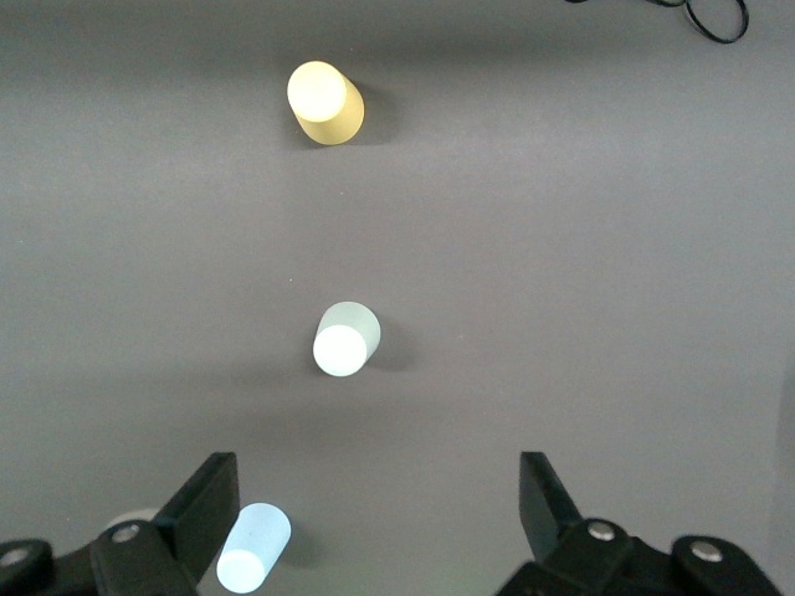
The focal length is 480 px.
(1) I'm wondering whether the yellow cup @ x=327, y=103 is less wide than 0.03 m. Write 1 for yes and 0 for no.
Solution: 0
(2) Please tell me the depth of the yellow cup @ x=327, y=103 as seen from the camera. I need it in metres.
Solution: 0.462 m
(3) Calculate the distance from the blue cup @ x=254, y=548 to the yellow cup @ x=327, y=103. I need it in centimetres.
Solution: 50.3 cm
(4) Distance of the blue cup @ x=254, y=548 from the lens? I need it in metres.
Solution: 0.562 m
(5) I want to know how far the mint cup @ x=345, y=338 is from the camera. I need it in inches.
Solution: 19.8 in
